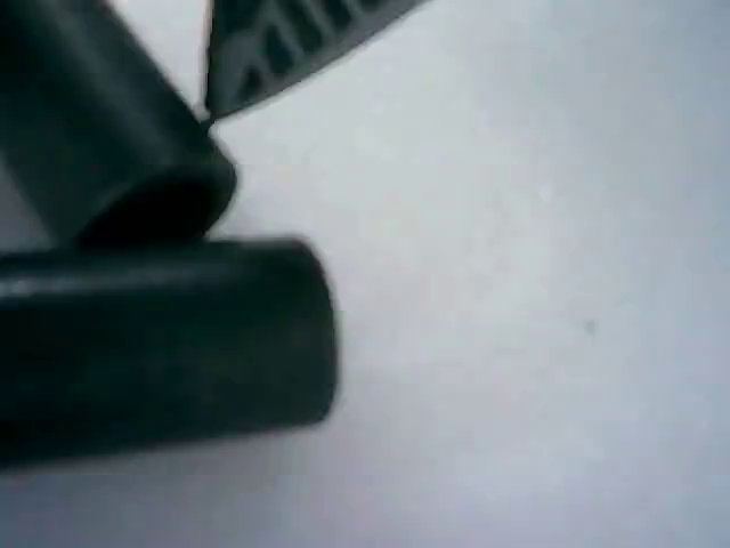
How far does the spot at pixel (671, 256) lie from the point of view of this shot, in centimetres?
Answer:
13.9 centimetres
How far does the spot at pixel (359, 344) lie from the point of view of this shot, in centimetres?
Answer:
15.2 centimetres
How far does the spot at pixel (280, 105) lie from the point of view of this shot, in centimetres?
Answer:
12.2 centimetres
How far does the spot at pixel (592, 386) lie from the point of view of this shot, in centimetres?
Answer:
15.8 centimetres
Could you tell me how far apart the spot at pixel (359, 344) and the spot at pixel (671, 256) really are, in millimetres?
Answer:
89 millimetres
